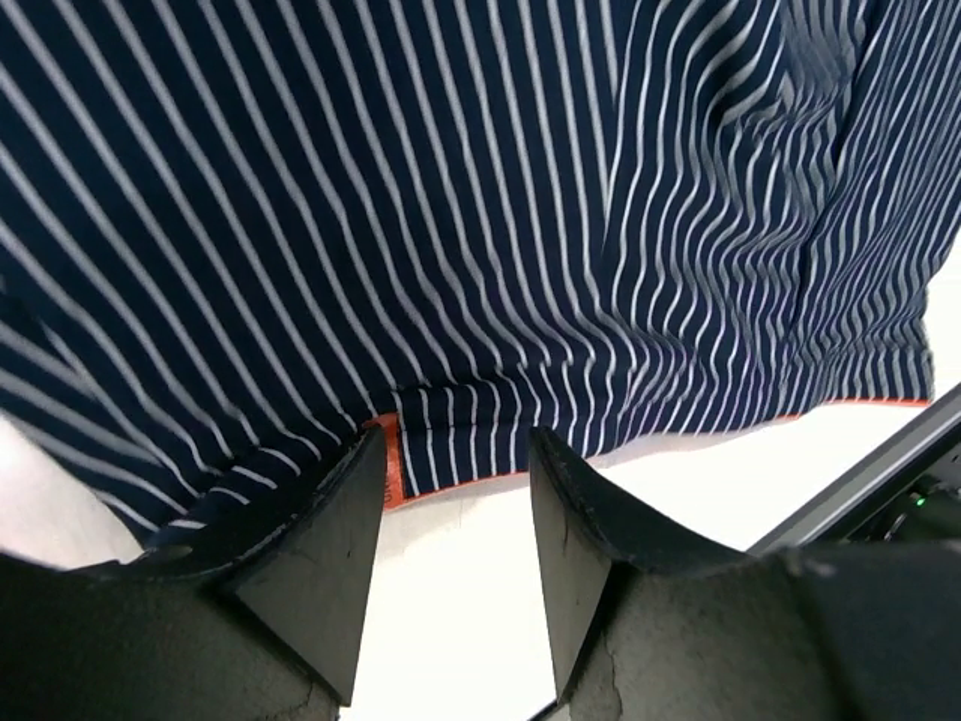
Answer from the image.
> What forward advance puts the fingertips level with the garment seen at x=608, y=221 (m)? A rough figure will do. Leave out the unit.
0.05
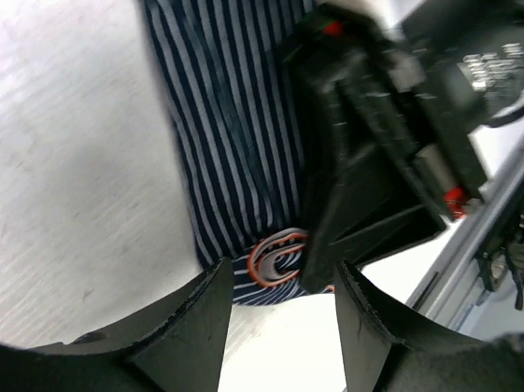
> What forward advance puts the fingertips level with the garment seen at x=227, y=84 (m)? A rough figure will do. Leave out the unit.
0.08
